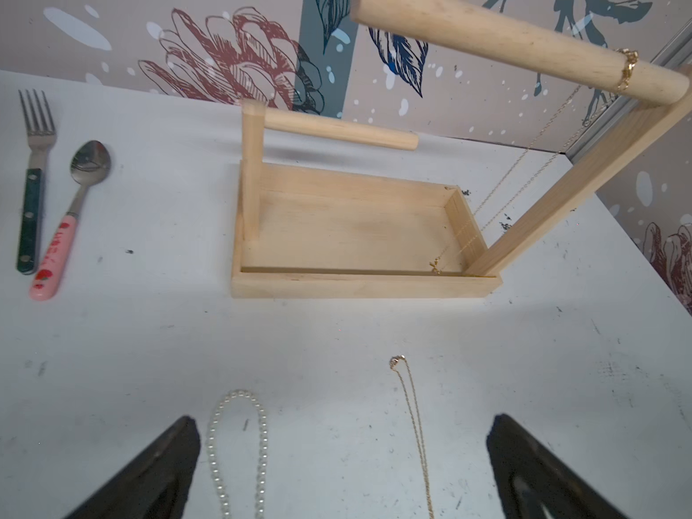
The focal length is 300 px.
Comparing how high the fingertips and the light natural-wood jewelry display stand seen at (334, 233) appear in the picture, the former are lower.
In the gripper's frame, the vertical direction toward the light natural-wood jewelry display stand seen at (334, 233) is down.
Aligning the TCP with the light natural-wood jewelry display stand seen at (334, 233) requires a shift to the left.
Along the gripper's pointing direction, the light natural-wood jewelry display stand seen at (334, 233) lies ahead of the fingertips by 11.1 in.
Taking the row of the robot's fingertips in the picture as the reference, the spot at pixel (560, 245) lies above it.
